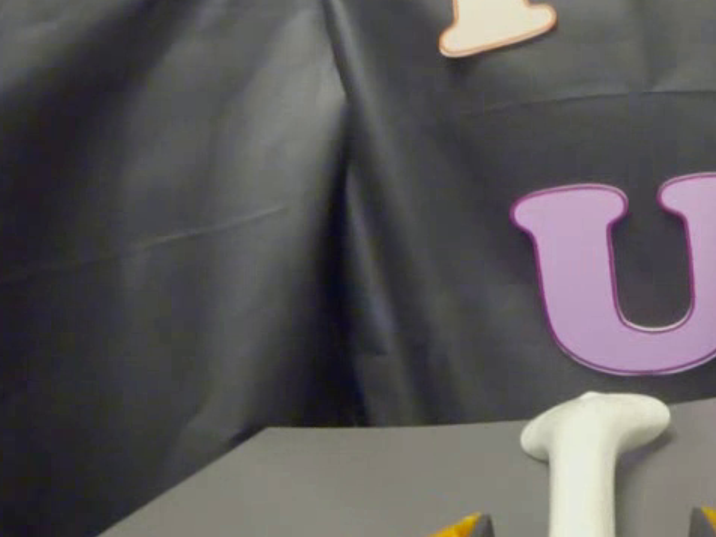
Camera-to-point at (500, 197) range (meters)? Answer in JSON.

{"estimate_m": 0.624}

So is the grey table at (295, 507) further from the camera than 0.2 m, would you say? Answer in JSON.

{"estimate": true}

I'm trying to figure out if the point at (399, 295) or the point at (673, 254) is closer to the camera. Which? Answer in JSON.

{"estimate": "point at (673, 254)"}

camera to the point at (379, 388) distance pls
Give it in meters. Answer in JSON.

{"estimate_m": 0.641}

